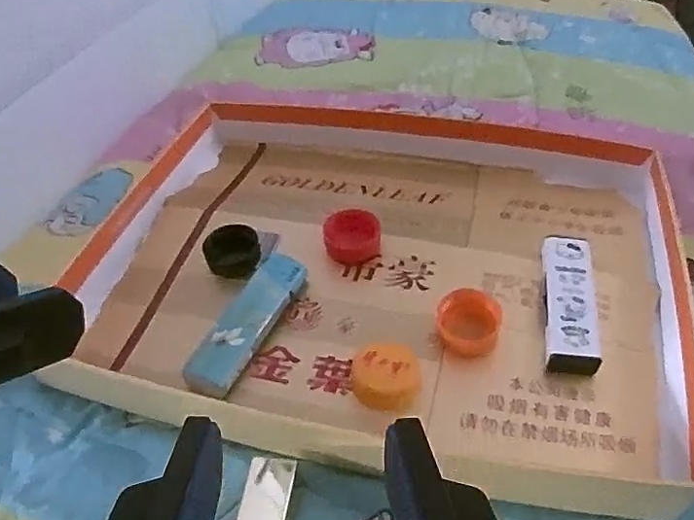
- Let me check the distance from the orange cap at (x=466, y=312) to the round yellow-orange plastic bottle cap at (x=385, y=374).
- About 5.4 cm.
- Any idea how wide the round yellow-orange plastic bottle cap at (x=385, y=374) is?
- Around 2.9 cm, I'd say.
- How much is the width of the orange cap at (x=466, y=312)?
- 3.0 cm or so.
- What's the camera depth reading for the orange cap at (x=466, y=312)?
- 27.2 cm from the camera.
